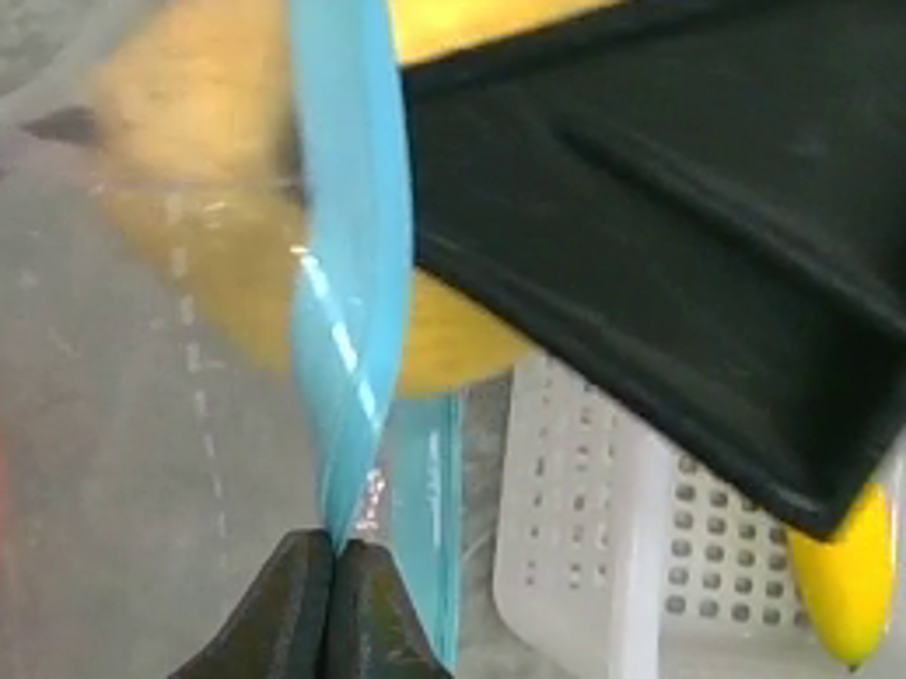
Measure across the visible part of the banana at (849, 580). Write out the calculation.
True size ≈ 3.3 cm
Endpoints: (801, 597), (894, 566)
Size in pixels = sqrt((894 - 801)^2 + (597 - 566)^2) = 98 px
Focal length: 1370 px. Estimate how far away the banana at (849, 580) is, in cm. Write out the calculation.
Depth = focal length * true size / size in pixels = 1370 * 3.3 / 98 = 46.1 cm
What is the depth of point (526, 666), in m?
0.43
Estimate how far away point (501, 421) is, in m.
0.43
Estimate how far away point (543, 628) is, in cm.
38.7
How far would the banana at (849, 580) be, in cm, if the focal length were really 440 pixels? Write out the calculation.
Depth = focal length * true size / size in pixels = 440 * 3.3 / 98 = 14.8 cm
